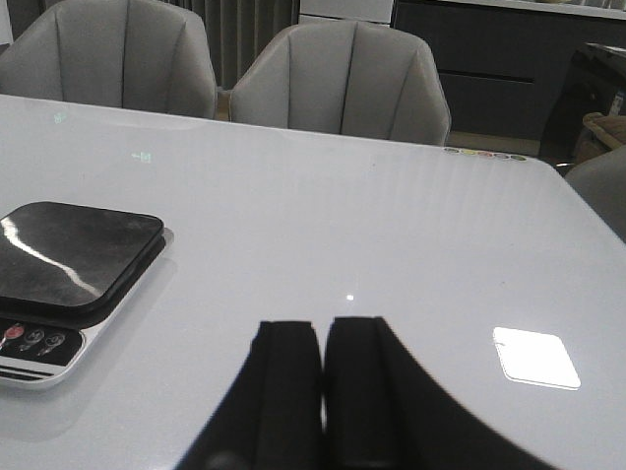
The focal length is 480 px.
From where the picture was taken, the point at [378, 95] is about 1.092 m away.
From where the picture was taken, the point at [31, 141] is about 0.707 m away.
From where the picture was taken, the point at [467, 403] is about 0.347 m away.
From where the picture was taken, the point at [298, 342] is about 0.107 m away.
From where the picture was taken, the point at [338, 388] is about 0.092 m away.
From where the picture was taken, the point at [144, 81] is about 1.140 m away.
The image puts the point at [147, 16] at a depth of 1.112 m.
